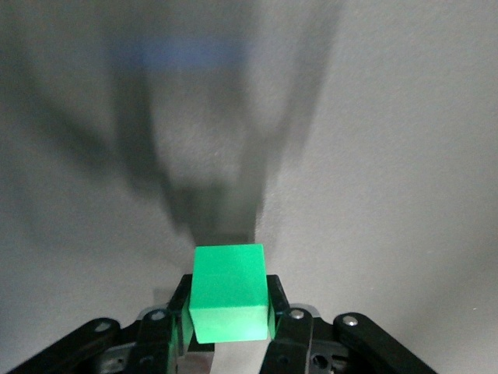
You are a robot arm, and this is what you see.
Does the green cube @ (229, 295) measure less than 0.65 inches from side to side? no
